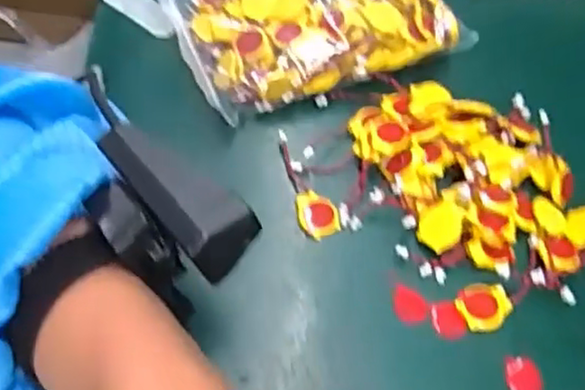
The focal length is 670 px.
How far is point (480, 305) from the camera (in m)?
0.311
